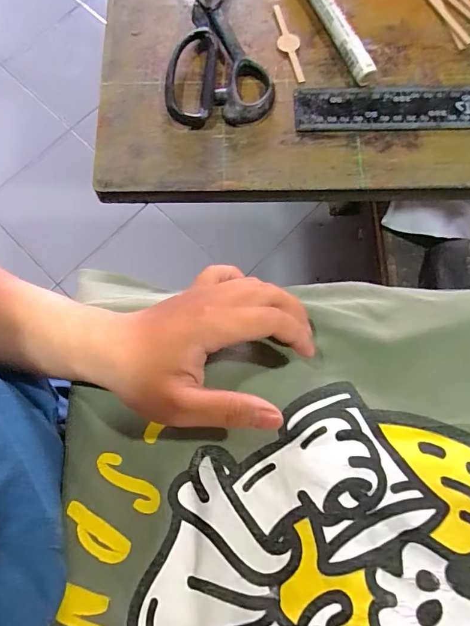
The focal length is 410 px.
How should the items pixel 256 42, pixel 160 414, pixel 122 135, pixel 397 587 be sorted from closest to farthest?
pixel 160 414 → pixel 397 587 → pixel 122 135 → pixel 256 42

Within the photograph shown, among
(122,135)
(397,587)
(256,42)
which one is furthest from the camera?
(256,42)

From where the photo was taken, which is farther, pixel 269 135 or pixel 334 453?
pixel 269 135

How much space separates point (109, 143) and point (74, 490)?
24.9 centimetres

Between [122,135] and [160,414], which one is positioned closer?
[160,414]

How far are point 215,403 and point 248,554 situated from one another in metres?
0.101

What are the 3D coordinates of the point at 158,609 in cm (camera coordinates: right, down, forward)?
(-4.5, 16.7, 22.5)

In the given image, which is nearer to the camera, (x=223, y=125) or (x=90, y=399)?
(x=90, y=399)

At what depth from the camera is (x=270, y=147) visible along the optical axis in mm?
315

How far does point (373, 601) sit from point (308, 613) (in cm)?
3.7

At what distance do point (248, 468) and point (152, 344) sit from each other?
10.2cm

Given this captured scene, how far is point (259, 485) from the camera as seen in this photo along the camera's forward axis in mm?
248

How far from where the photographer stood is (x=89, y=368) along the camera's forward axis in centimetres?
22.0

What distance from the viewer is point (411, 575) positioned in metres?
0.243

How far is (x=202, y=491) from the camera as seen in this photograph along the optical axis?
24.5 centimetres

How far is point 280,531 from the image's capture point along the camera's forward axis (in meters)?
0.242

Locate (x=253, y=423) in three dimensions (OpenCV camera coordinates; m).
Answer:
(0.008, 0.057, 0.209)

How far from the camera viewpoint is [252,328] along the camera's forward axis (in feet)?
0.703

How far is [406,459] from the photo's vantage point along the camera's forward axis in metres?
0.258

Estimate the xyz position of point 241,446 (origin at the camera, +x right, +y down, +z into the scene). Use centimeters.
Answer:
(0.2, 8.3, 25.3)

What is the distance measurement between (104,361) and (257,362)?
0.100m

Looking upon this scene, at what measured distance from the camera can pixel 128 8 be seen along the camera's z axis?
34.1 cm

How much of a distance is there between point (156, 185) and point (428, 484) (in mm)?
269
